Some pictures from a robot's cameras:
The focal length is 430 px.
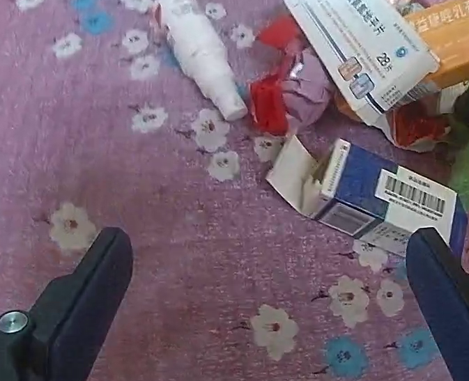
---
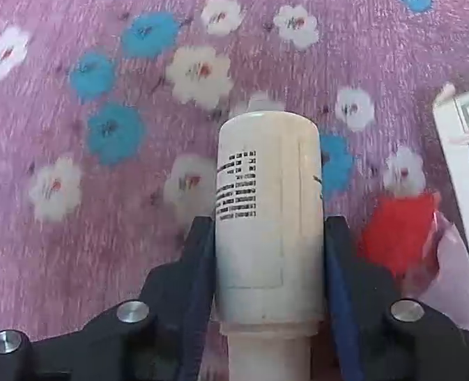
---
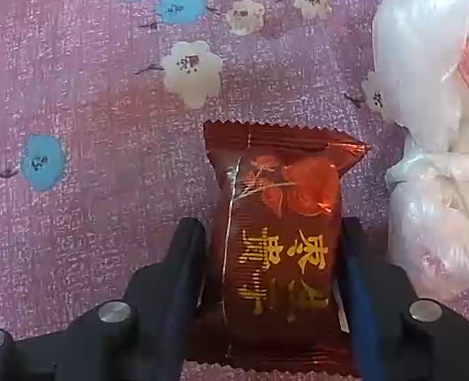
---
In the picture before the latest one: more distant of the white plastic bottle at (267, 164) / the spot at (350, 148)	The spot at (350, 148)
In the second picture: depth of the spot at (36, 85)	14.1 centimeters
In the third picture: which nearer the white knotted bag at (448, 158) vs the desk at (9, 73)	The white knotted bag
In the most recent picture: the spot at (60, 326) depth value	12.4 centimeters
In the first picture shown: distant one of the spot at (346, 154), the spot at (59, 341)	The spot at (346, 154)
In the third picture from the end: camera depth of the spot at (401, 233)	20.9 centimeters
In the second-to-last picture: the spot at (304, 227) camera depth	10.8 centimeters
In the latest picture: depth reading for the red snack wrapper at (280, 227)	10.2 centimeters
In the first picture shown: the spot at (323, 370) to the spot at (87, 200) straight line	14.5 centimeters
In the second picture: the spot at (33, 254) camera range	12.6 centimeters
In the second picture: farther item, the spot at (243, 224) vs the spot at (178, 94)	The spot at (178, 94)
